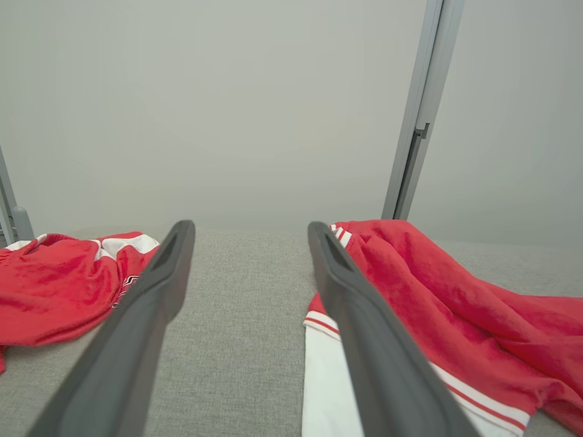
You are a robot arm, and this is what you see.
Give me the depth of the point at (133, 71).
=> 601 millimeters
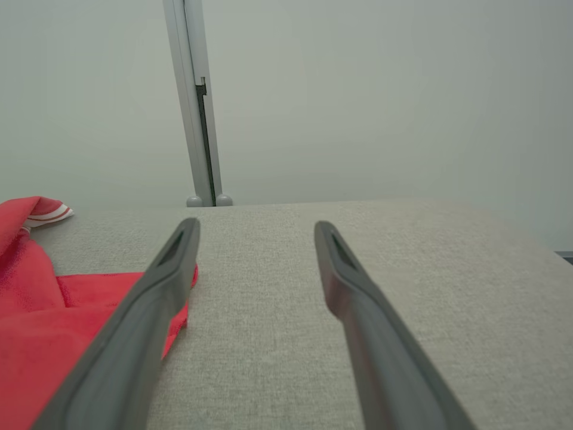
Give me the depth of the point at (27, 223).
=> 320 millimeters
